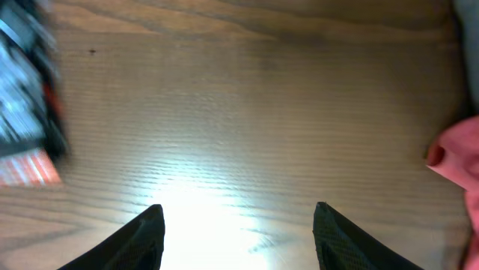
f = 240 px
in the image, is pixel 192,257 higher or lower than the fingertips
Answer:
lower
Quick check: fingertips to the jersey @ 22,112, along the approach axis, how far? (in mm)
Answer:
about 130 millimeters
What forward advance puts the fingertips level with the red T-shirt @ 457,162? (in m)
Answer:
about 0.111 meters
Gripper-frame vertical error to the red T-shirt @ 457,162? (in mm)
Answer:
down: 39 millimeters
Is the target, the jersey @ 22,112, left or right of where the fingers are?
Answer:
left
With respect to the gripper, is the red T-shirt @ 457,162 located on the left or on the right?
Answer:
right
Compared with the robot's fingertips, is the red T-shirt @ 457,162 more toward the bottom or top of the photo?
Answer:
top
